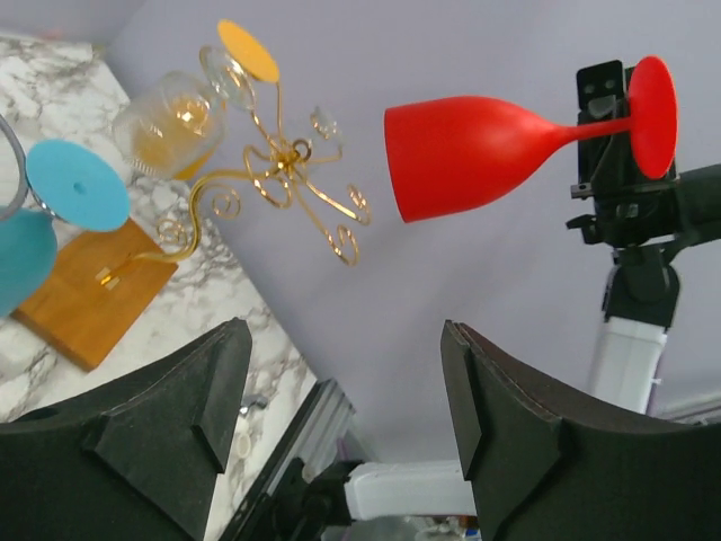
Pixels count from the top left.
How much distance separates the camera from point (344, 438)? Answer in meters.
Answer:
0.870 meters
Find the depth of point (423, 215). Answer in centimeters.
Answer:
31.2 centimeters
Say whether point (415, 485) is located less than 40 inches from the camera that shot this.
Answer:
yes
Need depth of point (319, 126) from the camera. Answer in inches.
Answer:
20.5 inches
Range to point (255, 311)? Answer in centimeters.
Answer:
81.0 centimeters
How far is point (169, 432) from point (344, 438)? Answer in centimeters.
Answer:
83.2 centimeters
